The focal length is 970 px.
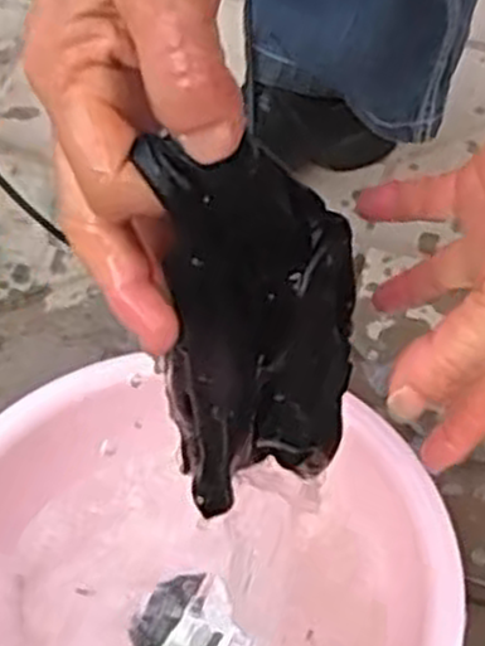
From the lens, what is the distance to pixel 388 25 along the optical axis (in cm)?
60.8

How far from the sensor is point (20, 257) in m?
0.73

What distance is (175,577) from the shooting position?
571 mm

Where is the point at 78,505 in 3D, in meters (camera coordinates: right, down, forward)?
(-0.096, 0.108, 0.584)

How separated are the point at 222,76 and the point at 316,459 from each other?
0.559ft

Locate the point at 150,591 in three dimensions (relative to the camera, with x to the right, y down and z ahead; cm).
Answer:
(-5.2, 15.5, 56.7)

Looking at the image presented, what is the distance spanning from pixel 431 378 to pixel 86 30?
13.3 cm

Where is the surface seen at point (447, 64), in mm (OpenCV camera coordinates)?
(142, -178, 661)

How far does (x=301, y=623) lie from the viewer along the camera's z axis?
1.766 feet

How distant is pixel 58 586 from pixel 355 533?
0.17m

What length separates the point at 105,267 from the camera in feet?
0.97

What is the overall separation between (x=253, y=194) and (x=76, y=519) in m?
0.35

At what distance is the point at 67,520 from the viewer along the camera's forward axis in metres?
0.58

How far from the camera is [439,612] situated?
0.47 meters

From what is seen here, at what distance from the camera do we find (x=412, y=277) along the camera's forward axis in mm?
367

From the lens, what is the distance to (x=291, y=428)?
0.35m
